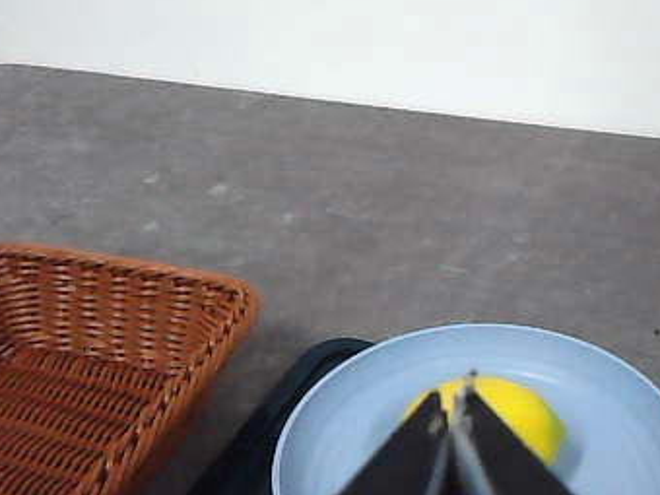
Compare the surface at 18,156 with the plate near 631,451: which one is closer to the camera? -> the plate near 631,451
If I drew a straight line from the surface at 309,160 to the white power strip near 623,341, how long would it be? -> I can't spot any white power strip.
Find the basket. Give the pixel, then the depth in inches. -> 26,363, 21.1 inches
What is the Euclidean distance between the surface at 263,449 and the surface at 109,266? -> 5.6 inches
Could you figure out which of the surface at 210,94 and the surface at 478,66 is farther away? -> the surface at 210,94
